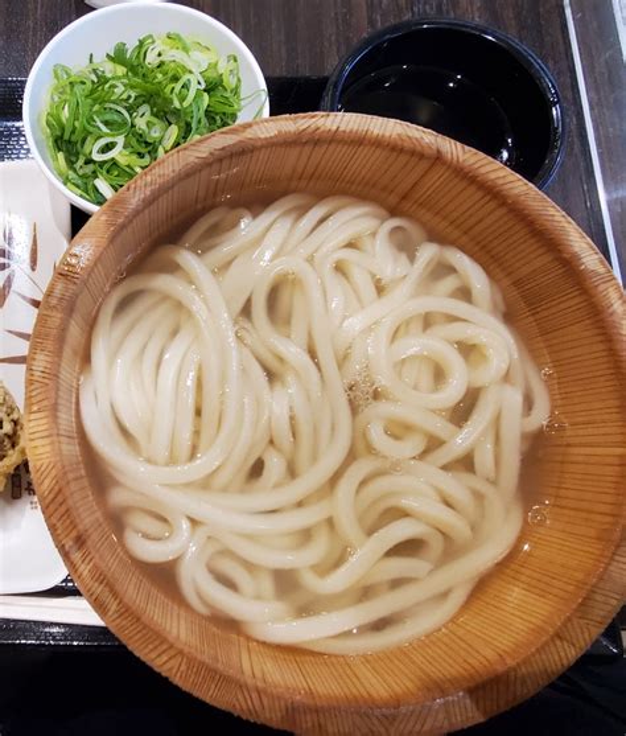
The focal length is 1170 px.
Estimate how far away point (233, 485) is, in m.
0.422
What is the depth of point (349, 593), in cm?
41.9
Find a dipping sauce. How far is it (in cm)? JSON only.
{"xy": [435, 106], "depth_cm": 52.5}
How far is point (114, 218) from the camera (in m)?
0.377
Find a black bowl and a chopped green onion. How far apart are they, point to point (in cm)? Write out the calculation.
Black bowl: at (458, 90), depth ≈ 52.1 cm
Chopped green onion: at (136, 110), depth ≈ 47.1 cm
Offset across the image ≈ 13.7 cm
Depth offset = 52.1 - 47.1 = 5.0 cm
Straight-line distance = √(offset across the image² + depth offset²) = √(13.7² + 5.0²) = 14.6 cm
